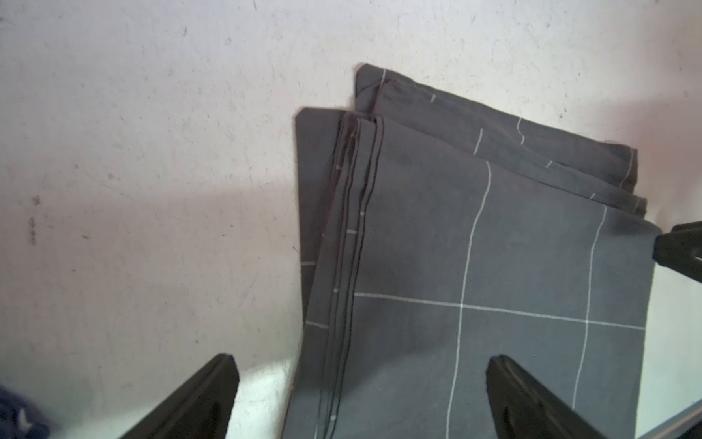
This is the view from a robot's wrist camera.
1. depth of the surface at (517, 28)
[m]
around 0.167 meters
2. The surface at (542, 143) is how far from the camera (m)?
around 0.167 meters
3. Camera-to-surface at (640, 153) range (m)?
around 0.195 meters
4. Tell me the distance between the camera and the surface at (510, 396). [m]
around 0.080 meters
